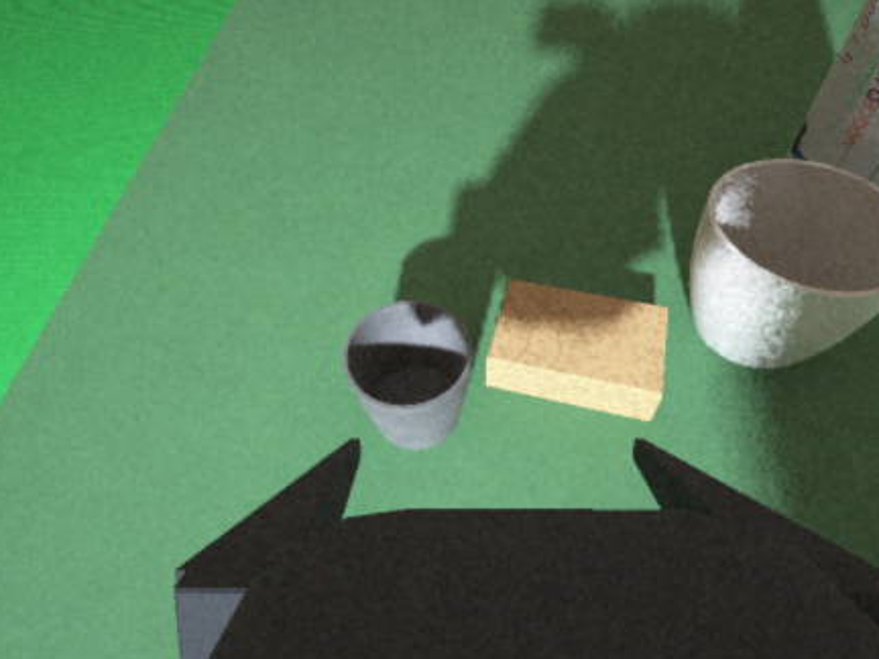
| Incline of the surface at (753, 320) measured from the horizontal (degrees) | 83 |
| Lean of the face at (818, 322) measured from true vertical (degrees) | 4 |
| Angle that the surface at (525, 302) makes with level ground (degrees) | 0 |
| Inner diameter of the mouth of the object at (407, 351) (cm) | 4.4 |
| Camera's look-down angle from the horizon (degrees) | 54 |
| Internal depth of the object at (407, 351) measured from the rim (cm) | 3.7 |
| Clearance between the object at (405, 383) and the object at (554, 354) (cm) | 1.0 |
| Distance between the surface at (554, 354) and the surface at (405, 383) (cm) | 6.2 |
